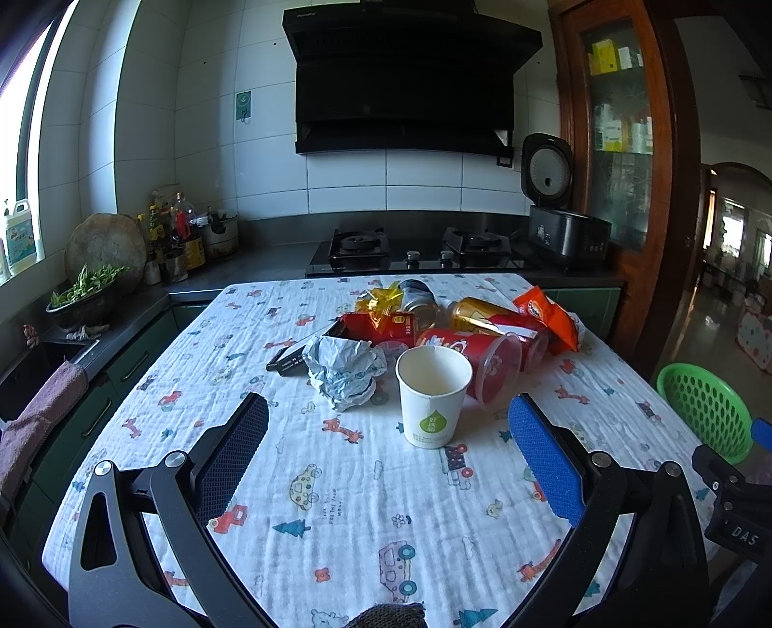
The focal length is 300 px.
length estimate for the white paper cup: 10.0 centimeters
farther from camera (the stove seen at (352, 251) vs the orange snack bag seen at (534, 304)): the stove
